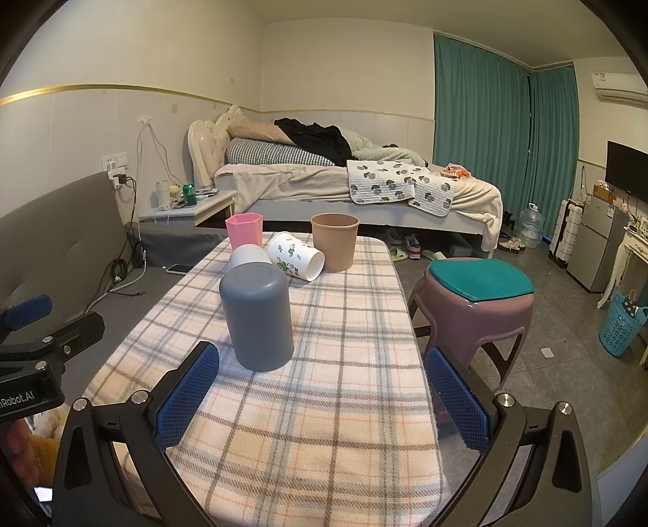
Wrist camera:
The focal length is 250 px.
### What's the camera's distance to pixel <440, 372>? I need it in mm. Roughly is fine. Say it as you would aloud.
Eighty-seven millimetres.

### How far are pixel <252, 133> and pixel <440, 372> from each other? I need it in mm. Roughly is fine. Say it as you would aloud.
One thousand nine hundred forty millimetres.

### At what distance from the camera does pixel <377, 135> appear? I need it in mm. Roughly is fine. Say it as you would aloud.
Two thousand five hundred twenty-six millimetres.

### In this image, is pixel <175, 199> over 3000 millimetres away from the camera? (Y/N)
N.

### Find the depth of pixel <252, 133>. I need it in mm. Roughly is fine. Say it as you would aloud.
One thousand five hundred ninety-seven millimetres.

